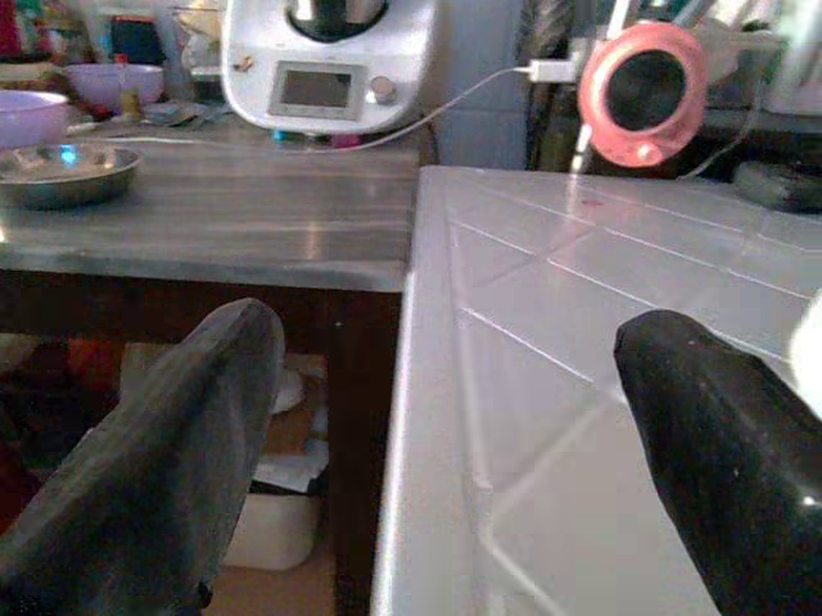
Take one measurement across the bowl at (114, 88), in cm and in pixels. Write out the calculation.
Physical size ≈ 7.4 cm
Edge pixels: (114, 64), (114, 111)
Size in the image = 111 - 64 = 47 px
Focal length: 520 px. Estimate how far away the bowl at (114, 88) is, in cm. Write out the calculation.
Distance from the camera = focal length × physical size / size in the image = 520 × 7.4 / 47 = 81.9 cm
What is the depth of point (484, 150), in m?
0.926
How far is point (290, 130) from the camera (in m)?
0.697
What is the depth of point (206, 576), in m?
0.070
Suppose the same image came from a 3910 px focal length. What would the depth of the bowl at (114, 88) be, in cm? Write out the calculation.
Distance from the camera = focal length × physical size / size in the image = 3910 × 7.4 / 47 = 615.6 cm
